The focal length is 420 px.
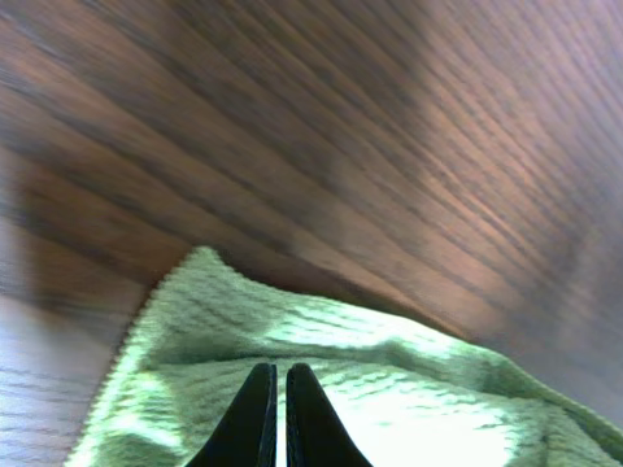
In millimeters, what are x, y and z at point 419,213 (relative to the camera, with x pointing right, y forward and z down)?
(37, 148, -7)

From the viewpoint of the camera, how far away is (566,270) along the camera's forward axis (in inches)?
8.42

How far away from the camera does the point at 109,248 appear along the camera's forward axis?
9.6cm

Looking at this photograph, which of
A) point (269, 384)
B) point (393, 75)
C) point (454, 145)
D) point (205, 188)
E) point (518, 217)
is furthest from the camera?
point (518, 217)

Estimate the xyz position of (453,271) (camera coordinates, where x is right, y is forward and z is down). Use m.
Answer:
(0.054, 0.167, 0.015)

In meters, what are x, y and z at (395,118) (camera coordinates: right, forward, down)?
(0.025, 0.130, -0.035)

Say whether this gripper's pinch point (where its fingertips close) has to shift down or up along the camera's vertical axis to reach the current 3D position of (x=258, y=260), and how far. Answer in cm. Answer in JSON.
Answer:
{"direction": "up", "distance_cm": 2.6}

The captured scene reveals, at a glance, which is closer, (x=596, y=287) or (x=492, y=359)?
(x=492, y=359)

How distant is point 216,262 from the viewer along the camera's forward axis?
11.0cm

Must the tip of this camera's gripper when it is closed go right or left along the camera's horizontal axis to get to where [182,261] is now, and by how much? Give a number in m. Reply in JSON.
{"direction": "left", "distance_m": 0.025}

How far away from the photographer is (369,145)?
0.419 ft

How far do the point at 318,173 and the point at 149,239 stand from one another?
0.050 metres

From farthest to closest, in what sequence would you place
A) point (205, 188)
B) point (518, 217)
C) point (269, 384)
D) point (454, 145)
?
point (518, 217), point (454, 145), point (205, 188), point (269, 384)

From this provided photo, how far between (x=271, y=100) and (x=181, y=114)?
0.024m

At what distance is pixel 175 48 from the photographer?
0.091 m

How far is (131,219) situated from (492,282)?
0.488ft

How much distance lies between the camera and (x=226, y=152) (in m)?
0.104

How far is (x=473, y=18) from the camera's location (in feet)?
0.444

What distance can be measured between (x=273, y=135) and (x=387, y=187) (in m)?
0.044

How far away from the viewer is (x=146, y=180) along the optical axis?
0.096 meters

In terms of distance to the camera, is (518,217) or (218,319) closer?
(218,319)

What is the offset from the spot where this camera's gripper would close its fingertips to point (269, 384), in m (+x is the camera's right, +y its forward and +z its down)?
(0.000, -0.015, -0.005)

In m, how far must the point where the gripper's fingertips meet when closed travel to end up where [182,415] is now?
0.031

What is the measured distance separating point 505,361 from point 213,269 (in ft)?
0.464

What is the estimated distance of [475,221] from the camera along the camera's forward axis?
0.541 feet

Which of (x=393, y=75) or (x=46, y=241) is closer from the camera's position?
(x=46, y=241)

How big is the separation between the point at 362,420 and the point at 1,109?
0.127m
